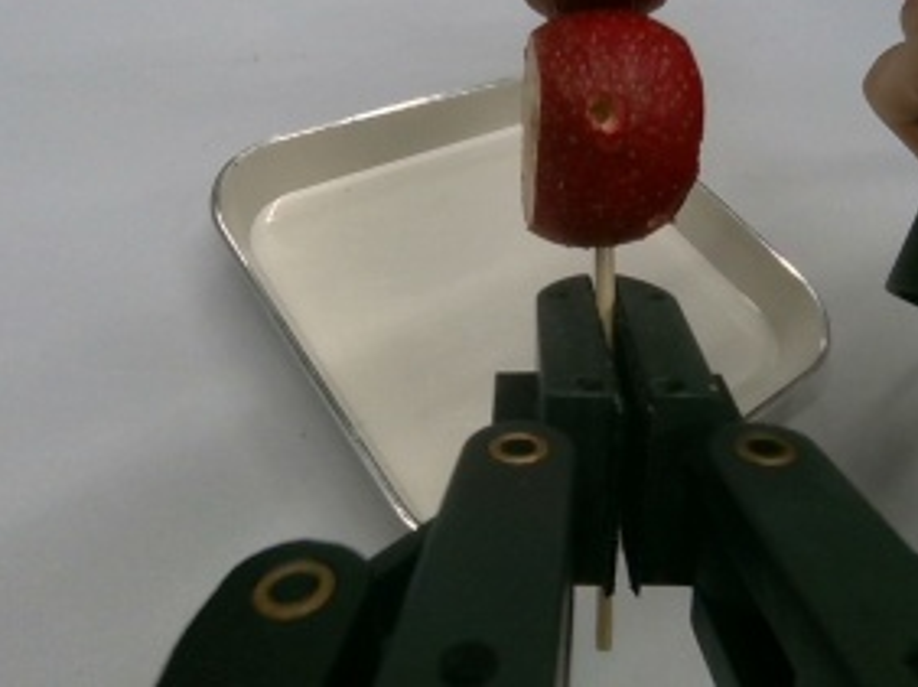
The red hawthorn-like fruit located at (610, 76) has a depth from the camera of 3.2 inches.
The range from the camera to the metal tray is 9.1 inches.
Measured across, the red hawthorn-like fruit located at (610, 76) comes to 0.9 inches.
